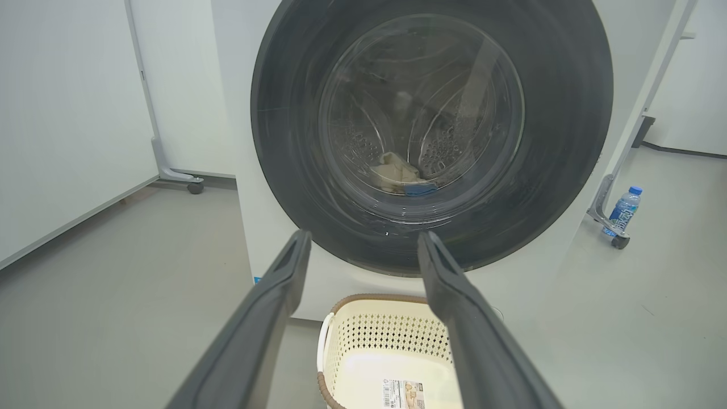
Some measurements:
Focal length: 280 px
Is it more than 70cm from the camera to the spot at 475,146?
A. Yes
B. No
B
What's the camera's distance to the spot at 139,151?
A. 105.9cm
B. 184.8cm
A
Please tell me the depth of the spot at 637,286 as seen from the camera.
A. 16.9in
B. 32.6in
B
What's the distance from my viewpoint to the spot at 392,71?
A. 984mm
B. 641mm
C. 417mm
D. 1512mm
C
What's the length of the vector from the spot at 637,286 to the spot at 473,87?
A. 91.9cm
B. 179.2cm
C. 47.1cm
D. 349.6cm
A
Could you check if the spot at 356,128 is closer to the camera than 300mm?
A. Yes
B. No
B
